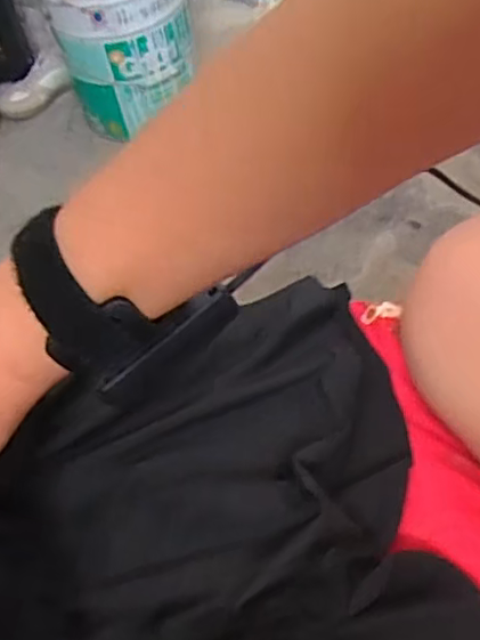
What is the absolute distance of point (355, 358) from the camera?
1.470 ft

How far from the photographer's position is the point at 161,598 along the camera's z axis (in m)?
0.366

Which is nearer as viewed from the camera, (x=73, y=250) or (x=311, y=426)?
(x=73, y=250)

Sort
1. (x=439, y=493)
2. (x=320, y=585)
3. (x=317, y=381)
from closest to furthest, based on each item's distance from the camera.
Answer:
(x=320, y=585) → (x=439, y=493) → (x=317, y=381)

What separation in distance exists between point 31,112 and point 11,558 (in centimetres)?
141.1

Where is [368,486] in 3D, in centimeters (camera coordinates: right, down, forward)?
(7.5, 9.7, 38.7)

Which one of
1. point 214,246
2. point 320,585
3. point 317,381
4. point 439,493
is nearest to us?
point 214,246

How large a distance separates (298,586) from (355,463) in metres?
0.080

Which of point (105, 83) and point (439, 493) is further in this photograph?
point (105, 83)

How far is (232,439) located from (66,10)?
3.685 feet

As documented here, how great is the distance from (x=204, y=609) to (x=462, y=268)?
0.767 feet

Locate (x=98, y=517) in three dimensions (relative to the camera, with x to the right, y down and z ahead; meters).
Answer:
(-0.081, 0.114, 0.397)

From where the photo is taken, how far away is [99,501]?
15.81 inches

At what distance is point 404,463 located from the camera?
1.313 ft

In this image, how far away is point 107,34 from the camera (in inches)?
51.42

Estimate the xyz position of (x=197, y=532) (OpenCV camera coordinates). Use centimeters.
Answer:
(-2.4, 12.1, 38.7)

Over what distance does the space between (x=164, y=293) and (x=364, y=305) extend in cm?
29.3

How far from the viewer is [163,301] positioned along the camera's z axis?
0.812 feet

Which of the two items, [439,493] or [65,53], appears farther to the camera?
[65,53]

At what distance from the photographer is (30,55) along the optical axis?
1632 mm

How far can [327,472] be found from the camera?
38.8cm

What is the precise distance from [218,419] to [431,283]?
15.3cm

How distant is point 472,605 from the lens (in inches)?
13.95
